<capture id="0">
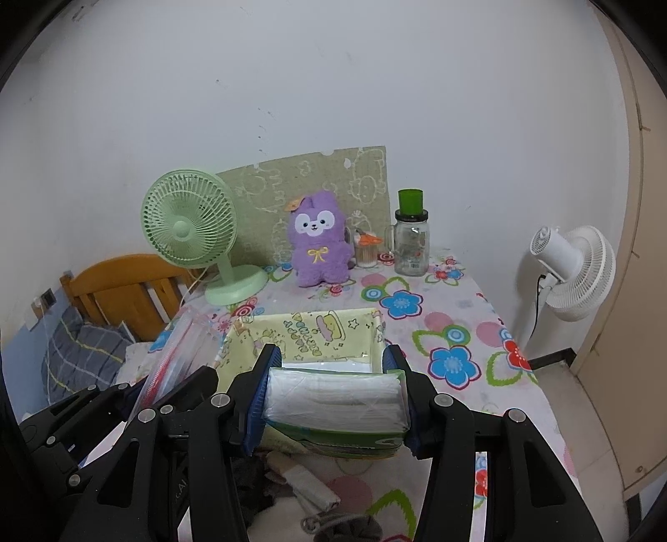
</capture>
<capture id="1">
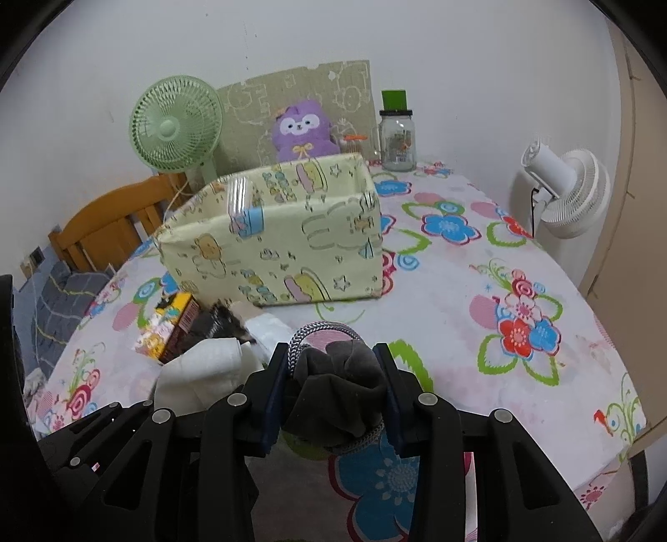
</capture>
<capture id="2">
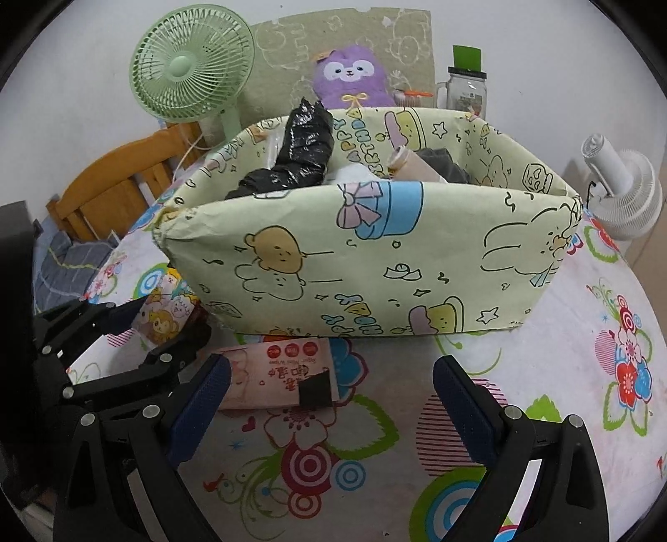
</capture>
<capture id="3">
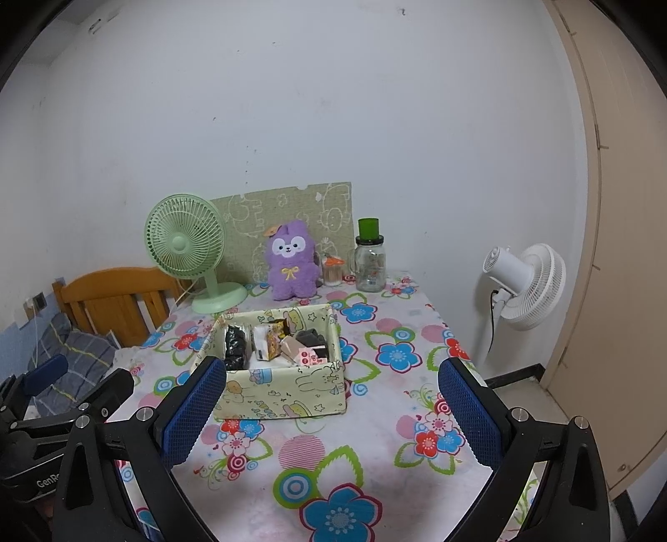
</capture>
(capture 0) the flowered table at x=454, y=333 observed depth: 384 mm
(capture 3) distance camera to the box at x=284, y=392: 294 mm
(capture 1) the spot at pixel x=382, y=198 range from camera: 398 mm
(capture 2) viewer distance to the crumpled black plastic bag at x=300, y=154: 130 mm
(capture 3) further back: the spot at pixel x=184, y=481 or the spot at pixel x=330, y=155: the spot at pixel x=330, y=155
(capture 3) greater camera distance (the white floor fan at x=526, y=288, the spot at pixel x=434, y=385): the white floor fan at x=526, y=288
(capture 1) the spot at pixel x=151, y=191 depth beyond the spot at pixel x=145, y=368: 414 mm
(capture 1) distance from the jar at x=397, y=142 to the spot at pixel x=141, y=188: 746 mm
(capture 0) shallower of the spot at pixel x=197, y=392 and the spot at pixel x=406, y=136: the spot at pixel x=197, y=392
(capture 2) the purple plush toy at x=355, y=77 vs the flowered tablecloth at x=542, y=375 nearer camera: the flowered tablecloth
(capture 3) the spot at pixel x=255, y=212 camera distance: 717 mm
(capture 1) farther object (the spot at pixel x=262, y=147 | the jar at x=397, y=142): the spot at pixel x=262, y=147
